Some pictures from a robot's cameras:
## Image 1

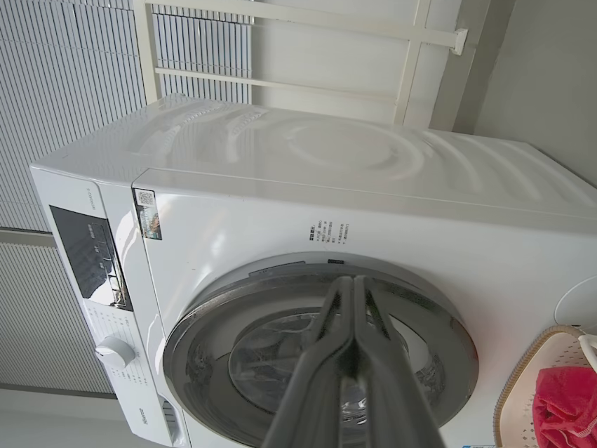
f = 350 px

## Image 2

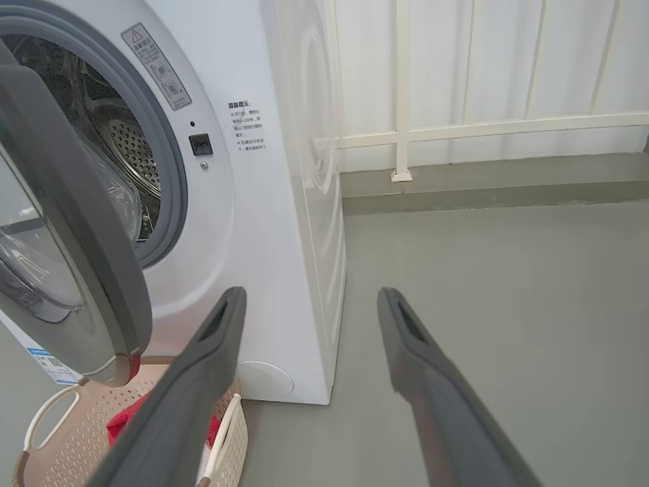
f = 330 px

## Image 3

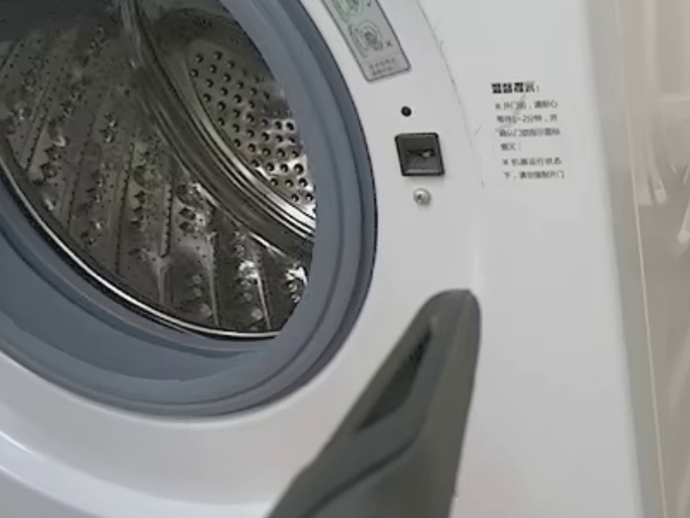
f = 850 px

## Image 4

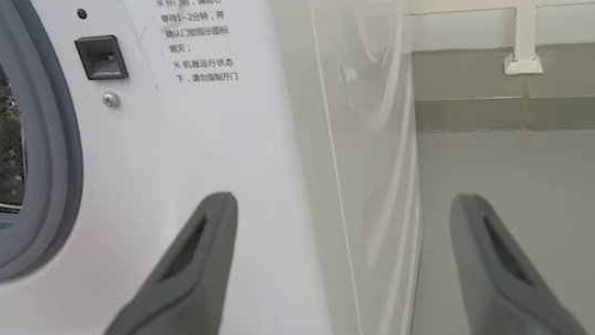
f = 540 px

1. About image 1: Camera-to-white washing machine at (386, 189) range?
Around 47.1 centimeters.
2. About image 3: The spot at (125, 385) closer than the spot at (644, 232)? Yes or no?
No.
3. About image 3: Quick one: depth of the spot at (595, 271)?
It's 39.3 centimeters away.
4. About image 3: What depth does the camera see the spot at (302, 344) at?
The spot at (302, 344) sits about 51.7 centimeters away.
